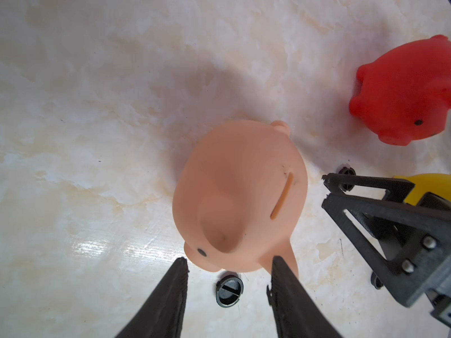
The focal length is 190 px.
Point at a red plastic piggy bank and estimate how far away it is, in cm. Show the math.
Location: (415, 82)
Edge pixels: (391, 50), (434, 134)
Span in pixels = √((434 - 391)² + (134 - 50)²) = 94 px
Physical span ≈ 10.9 cm
Distance = focal length · physical span / span in pixels = 190 · 10.9 / 94 = 22.0 cm
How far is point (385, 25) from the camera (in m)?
0.298
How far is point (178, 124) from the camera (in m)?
0.191
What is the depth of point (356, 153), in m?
0.300
